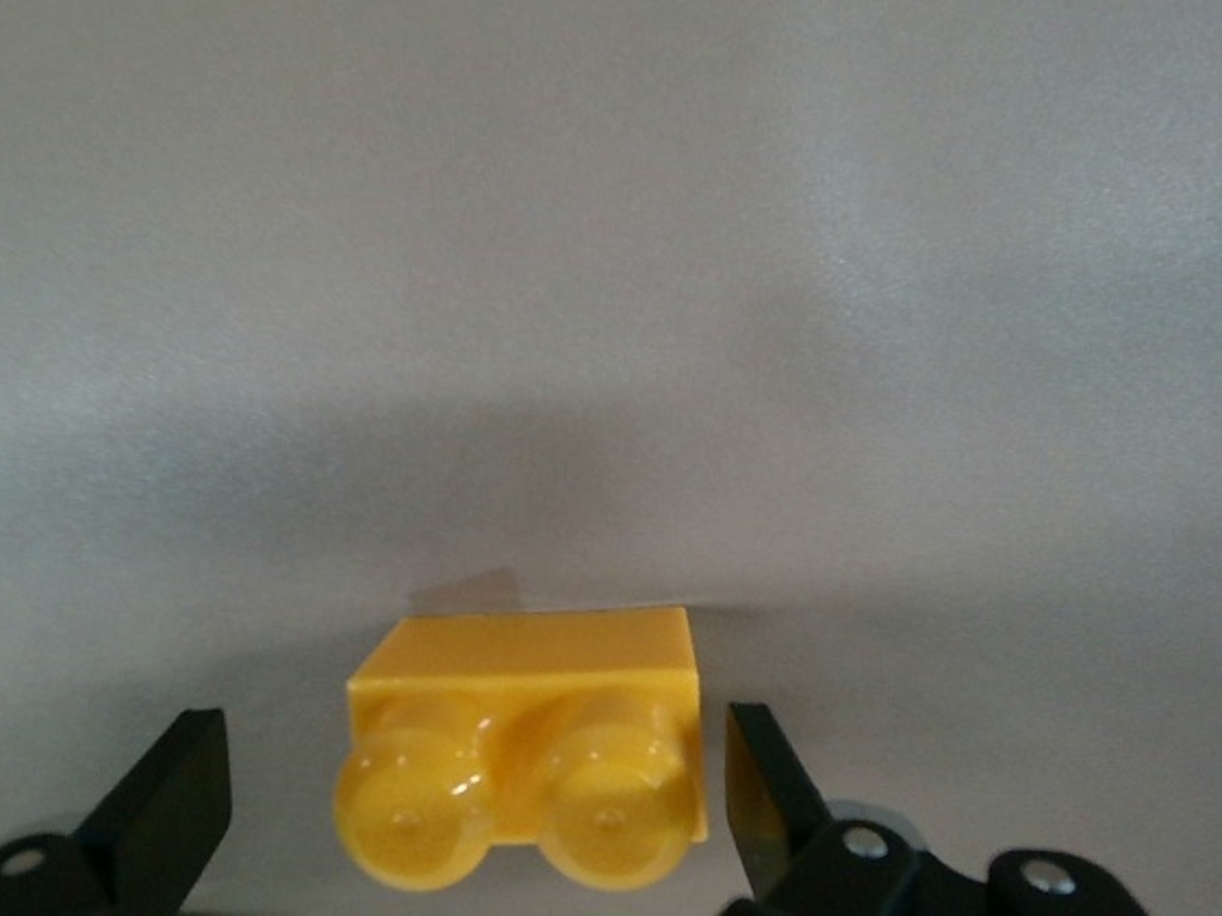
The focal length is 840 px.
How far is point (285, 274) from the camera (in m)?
0.183
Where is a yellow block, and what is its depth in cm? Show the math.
Position in the image: (543, 730)
Opposite edges: (348, 761), (699, 746)
Apparent span = sqrt((699 - 348)**2 + (761 - 746)**2) = 351 px
Physical span ~ 5.8 cm
Depth = focal length * physical span / apparent span = 840 * 5.8 / 351 = 13.9 cm
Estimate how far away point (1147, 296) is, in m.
0.168
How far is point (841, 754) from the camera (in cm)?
17.7
